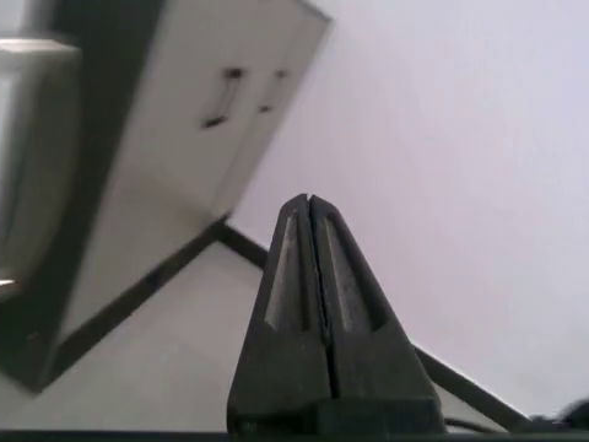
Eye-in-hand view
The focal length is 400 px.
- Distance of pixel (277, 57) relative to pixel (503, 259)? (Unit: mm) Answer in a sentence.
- They're about 751 millimetres apart.
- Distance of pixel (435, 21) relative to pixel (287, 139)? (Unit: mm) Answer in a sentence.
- They're about 429 millimetres apart.
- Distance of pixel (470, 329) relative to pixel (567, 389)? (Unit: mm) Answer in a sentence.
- They're about 313 millimetres apart.
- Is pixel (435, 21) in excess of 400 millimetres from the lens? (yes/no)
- yes
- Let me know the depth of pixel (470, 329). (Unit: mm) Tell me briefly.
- About 1121 millimetres from the camera.
